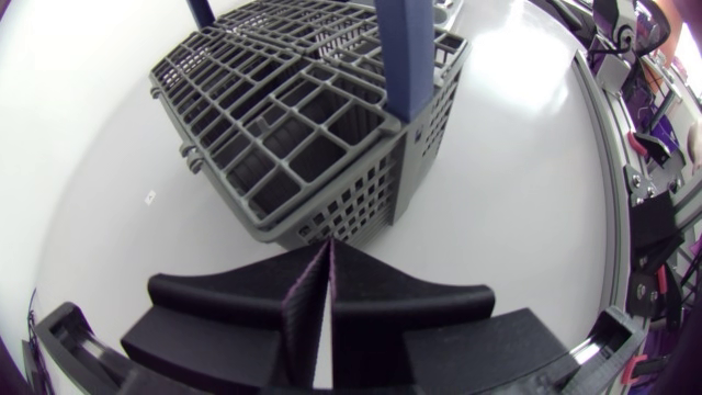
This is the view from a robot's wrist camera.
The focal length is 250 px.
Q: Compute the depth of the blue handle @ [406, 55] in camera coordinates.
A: 8.0 cm
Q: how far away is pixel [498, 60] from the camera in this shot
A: 28.3 cm
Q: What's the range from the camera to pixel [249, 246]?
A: 19.8 cm
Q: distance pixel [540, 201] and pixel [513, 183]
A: 3.3 cm
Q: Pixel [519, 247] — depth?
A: 16.2 cm
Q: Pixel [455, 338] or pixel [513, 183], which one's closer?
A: Pixel [455, 338]
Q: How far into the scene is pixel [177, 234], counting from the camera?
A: 21.3 cm
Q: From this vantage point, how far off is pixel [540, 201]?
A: 17.7 cm
